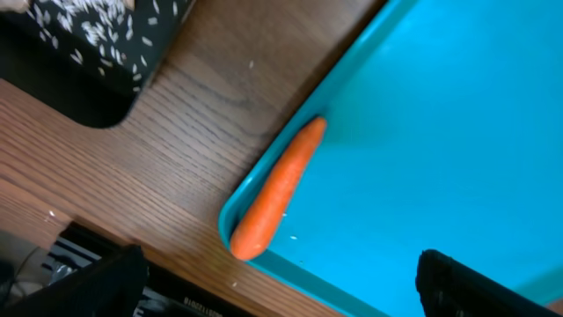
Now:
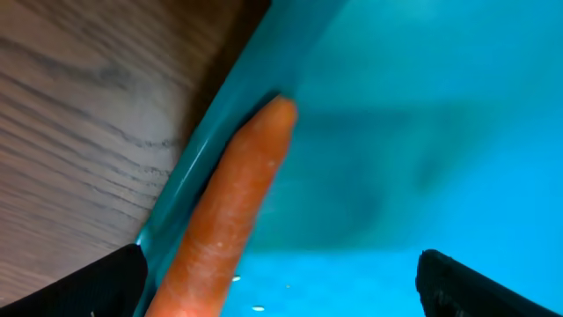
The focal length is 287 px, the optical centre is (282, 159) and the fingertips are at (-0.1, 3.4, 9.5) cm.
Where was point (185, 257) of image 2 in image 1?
[268, 189]
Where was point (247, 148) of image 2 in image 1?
[304, 137]
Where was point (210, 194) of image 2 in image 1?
[284, 157]
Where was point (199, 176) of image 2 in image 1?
[278, 150]
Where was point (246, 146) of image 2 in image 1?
[303, 136]
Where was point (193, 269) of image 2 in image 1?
[273, 195]
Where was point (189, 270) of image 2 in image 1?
[270, 196]
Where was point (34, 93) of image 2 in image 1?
[209, 109]
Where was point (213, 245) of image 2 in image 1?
[283, 182]
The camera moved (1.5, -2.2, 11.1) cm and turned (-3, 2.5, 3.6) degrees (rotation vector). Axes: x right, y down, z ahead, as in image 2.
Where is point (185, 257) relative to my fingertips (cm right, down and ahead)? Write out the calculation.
In image 1: (268, 189)
Lens distortion: small
Without the rotation = (268, 189) rotated by (3, -2.5, -3.6) degrees = (257, 175)
Shift in y = 175 − 257 = -82 px
Pixels from centre = 175 − 159 = 16 px
Depth = (focal length × move down − pixels from centre × move ahead) ÷ shift = (287 × (-2.2) − 16 × 11.1) ÷ (-82) = (-631.4 − 177.6) ÷ (-82) = -809 ÷ (-82) = 9.9 cm
Right of the camera = (x − centre x) × depth ÷ focal length = (185 − 282) × 9.9 ÷ 287 = -3.3 cm
Down from the camera = (y − centre y) × depth ÷ focal length = (257 − 159) × 9.9 ÷ 287 = 3.4 cm
Offset = (right, down, depth) − fingertips = (-3.3, 3.4, 9.9) − (-0.1, 3.4, 9.5) = (-3.2, 0.0, 0.4) cm
Is that point where the fingertips would close? maybe
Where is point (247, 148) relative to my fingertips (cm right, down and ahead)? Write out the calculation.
In image 1: (304, 137)
Lens distortion: small
Without the rotation = (304, 137) rotated by (3, -2.5, -3.6) degrees = (290, 121)
Shift in x = 290 − 247 = 43 px
Pixels from centre = 290 − 282 = 8 px
Depth = (focal length × move right − pixels from centre × move ahead) ÷ shift = (287 × 1.5 − 8 × 11.1) ÷ 43 = (430.5 − 88.8) ÷ 43 = 341.7 ÷ 43 = 7.9 cm
Right of the camera = (x − centre x) × depth ÷ focal length = (247 − 282) × 7.9 ÷ 287 = -1.0 cm
Down from the camera = (y − centre y) × depth ÷ focal length = (148 − 159) × 7.9 ÷ 287 = -0.3 cm
Offset = (right, down, depth) − fingertips = (-1.0, -0.3, 7.9) − (-0.1, 3.4, 9.5) = (-0.9, -3.7, -1.6) cm
Is that point where the fingertips would close? no
